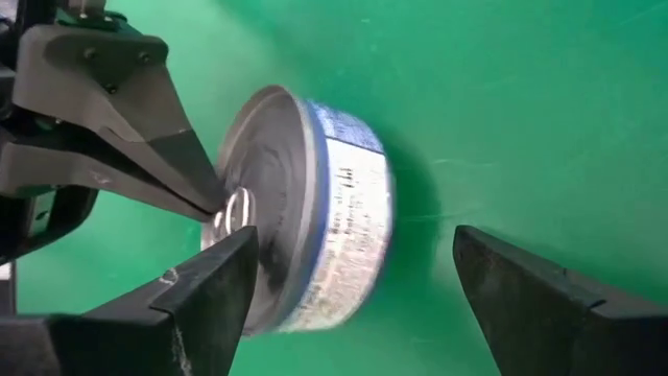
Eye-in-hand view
[request] Which is closest to the camera between the spot at 215,316 and the spot at 611,94? Tell me briefly.
[reply] the spot at 215,316
[request] Which of these two is further from the camera: the spot at 541,141, the spot at 232,274? Tell me briefly.
[reply] It's the spot at 541,141.
[request] How far away does the spot at 48,71 sit from the point where this was shot? [millimeters] Tell me briefly.
[reply] Roughly 110 mm.
[request] The spot at 362,29 or the spot at 90,157: which one is farther away from the camera? Tell me briefly.
[reply] The spot at 362,29, I'd say.
[request] How far is the spot at 48,71 from the spot at 611,94? [millimeters] Tell me briefly.
[reply] I get 178 mm.
